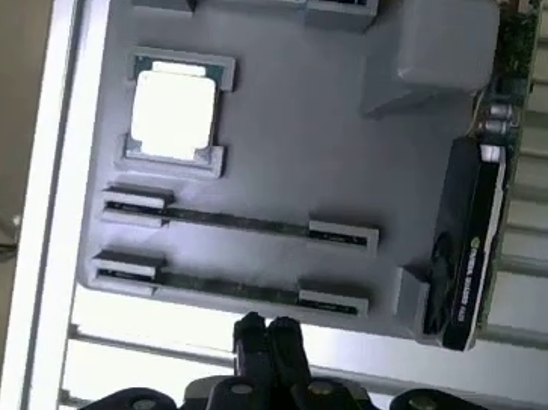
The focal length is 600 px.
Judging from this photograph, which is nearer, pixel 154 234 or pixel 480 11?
pixel 480 11

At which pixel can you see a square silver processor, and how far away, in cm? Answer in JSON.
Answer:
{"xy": [175, 107], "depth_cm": 30.7}

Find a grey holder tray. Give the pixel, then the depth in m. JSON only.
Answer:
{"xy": [283, 142], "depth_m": 0.321}

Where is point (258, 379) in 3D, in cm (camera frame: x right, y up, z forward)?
(-0.3, -3.5, 12.2)

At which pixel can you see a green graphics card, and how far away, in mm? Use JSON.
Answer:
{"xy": [480, 244], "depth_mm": 254}

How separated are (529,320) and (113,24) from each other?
0.280m

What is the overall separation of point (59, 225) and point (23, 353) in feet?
0.255

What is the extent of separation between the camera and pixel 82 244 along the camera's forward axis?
13.01 inches

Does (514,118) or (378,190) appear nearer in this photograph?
(514,118)

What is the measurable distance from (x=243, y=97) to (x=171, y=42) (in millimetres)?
50

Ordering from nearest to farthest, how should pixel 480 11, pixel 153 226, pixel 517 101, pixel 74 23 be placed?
pixel 480 11 → pixel 517 101 → pixel 153 226 → pixel 74 23

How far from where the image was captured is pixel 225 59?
309 mm

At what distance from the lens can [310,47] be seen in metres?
0.318

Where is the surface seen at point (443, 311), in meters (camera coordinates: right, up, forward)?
(0.073, -0.046, 0.270)

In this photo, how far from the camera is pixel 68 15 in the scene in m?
0.323

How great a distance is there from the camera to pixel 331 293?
1.038ft

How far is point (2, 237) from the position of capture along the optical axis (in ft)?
3.883

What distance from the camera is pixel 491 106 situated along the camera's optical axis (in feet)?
0.848

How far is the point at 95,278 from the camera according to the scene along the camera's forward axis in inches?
11.96

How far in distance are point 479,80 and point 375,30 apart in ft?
0.470
